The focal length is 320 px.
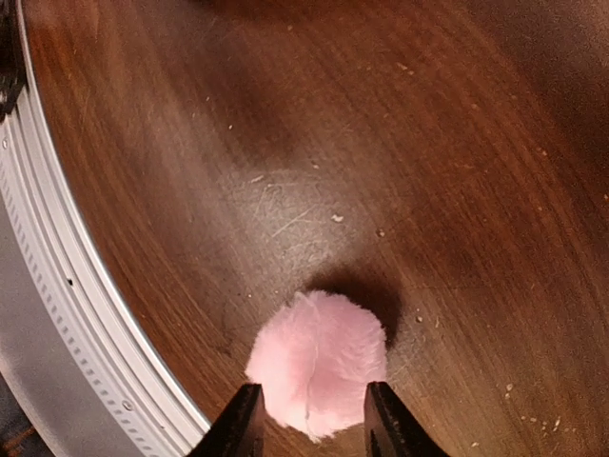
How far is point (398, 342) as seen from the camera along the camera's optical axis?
5.48 inches

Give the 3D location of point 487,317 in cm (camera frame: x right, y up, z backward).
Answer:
(7.9, -4.1, -12.5)

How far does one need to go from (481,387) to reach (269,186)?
0.142 m

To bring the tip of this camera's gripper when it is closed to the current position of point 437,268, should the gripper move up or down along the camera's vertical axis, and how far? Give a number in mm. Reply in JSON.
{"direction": "up", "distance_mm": 37}

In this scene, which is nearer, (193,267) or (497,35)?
(497,35)

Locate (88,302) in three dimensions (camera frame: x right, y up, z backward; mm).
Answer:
(-170, -59, -204)

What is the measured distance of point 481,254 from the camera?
0.399 feet

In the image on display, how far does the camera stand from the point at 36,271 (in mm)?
228

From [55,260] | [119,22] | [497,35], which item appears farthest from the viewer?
[55,260]

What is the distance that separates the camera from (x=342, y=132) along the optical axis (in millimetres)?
130

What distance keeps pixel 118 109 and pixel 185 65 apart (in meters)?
0.056

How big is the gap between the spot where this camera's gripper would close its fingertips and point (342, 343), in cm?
2.4

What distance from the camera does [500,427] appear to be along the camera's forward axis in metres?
0.130

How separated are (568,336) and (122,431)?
363mm

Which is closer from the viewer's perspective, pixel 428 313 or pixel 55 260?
pixel 428 313

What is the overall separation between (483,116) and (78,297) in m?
0.290

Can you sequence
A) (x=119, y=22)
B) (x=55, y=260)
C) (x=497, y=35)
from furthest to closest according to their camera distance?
(x=55, y=260), (x=119, y=22), (x=497, y=35)

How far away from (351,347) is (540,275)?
0.089 m

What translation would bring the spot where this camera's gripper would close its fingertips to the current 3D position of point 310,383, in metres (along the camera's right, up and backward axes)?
(-0.001, -0.002, -0.015)

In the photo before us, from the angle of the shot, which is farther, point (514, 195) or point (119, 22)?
point (119, 22)

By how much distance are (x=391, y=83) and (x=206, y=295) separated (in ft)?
0.454

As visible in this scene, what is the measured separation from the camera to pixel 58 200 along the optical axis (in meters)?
0.198

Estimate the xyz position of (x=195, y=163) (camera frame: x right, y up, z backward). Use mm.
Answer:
(-57, 32, -153)

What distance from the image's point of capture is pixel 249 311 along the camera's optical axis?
16.0 centimetres

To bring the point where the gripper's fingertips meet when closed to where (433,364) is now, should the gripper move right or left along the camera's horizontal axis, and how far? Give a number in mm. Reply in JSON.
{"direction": "right", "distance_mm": 57}

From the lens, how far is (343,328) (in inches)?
4.46

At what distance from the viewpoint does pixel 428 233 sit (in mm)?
127
